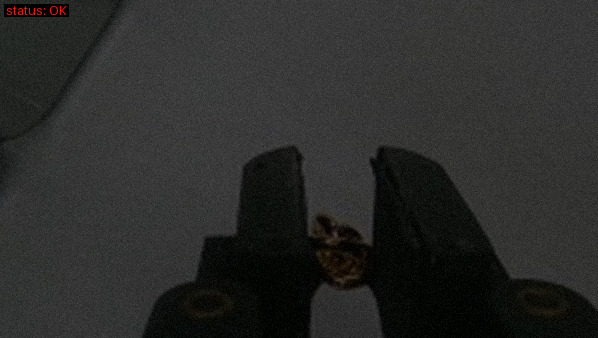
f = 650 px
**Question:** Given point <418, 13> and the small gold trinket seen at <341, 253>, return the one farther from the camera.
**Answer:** point <418, 13>

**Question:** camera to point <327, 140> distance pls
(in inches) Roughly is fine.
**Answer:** 6 inches

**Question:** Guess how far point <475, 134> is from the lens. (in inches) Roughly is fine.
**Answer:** 6 inches

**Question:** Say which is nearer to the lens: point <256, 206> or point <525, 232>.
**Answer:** point <256, 206>

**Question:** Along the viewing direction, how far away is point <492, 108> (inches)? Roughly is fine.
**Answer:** 6 inches

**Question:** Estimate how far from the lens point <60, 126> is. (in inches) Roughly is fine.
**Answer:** 7 inches

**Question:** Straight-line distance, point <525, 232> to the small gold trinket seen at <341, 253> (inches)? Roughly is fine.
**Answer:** 3 inches

